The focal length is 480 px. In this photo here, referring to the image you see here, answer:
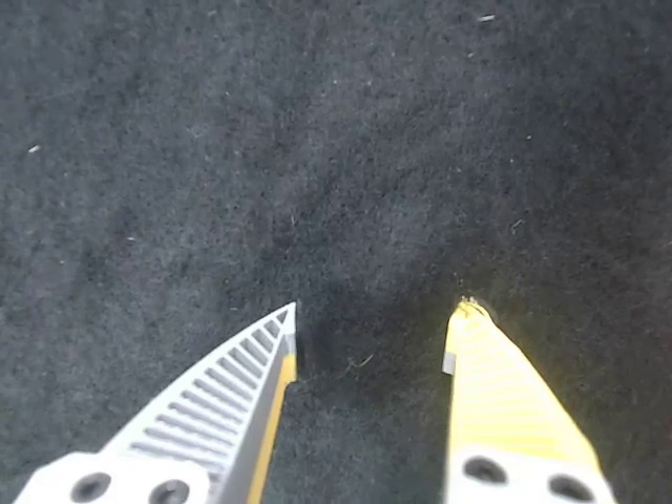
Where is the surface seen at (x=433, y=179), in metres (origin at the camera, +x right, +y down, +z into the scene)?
(0.029, -0.018, 0.128)

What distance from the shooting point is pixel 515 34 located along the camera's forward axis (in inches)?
4.85

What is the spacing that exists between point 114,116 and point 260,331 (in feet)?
0.23

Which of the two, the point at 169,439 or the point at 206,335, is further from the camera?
the point at 206,335

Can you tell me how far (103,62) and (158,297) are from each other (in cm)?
6.5

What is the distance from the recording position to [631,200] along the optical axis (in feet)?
0.42

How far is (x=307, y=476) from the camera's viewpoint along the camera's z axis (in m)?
0.14

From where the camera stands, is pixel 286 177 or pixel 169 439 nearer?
pixel 169 439

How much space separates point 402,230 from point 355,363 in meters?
0.04

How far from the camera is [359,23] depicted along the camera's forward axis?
0.407 ft

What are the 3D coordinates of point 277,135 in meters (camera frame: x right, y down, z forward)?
(-0.013, -0.030, 0.128)

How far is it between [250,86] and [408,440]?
0.11 meters

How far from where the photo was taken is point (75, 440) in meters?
0.14

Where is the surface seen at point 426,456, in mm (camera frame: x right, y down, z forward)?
(29, 60, 138)

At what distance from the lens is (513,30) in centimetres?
12.3

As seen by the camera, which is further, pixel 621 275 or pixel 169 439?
pixel 621 275

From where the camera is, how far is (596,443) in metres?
0.14

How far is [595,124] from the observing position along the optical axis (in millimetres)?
125

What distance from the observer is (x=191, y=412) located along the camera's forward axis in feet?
0.29

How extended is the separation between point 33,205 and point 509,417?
0.13 m

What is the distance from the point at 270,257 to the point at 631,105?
10.4 centimetres
